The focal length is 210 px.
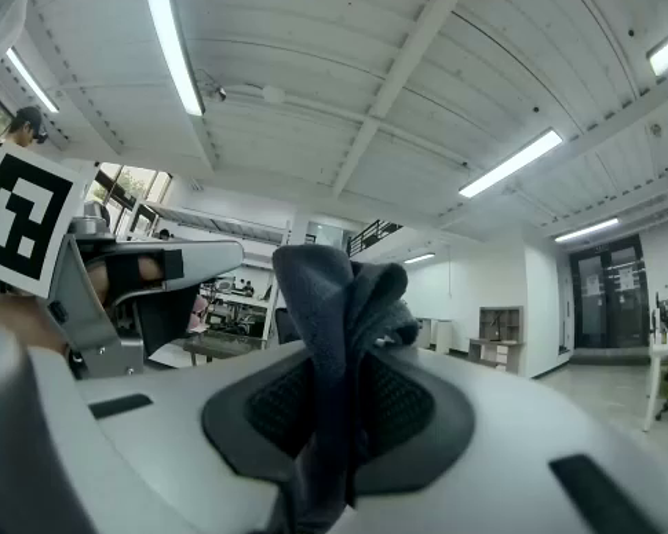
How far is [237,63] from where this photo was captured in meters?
1.213

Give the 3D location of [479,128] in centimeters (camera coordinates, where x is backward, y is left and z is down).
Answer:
(-148.7, -143.4, -132.0)

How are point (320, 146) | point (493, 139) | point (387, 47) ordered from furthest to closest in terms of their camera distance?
point (320, 146)
point (493, 139)
point (387, 47)

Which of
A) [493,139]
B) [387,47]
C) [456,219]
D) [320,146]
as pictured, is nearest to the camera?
[387,47]

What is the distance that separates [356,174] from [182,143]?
2640mm

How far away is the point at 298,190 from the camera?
3004mm

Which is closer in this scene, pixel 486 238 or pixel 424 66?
pixel 424 66

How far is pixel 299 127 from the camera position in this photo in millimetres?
1966

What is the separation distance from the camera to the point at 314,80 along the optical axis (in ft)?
4.489

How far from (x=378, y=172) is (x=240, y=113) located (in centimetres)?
185.9

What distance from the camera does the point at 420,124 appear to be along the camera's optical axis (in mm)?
1647

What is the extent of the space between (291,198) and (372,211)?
132.4 cm

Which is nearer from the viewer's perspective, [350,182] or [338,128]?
[338,128]

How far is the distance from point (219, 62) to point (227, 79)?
187 mm

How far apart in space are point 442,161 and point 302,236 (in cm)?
209.9

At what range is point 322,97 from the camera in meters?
1.539

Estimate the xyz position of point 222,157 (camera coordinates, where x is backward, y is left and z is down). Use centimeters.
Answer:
(-265.7, 170.4, -159.5)

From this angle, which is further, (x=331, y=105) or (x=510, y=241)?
(x=510, y=241)

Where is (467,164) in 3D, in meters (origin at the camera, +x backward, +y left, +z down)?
(-2.028, -1.611, -1.200)

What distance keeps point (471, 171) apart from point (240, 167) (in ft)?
10.858

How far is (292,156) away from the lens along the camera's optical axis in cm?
249.0

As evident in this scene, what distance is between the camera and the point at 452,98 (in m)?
1.274

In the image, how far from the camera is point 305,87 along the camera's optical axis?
4.751ft
